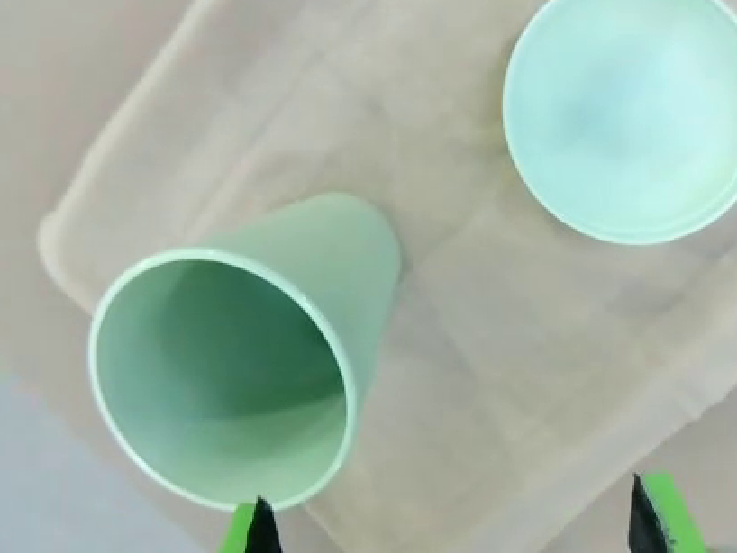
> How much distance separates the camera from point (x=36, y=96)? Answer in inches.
~13.9 inches
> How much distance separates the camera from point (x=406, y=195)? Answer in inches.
~12.7 inches
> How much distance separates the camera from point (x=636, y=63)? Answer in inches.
~10.2 inches
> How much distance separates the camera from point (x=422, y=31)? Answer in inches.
~11.7 inches
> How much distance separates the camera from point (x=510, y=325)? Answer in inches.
~12.9 inches
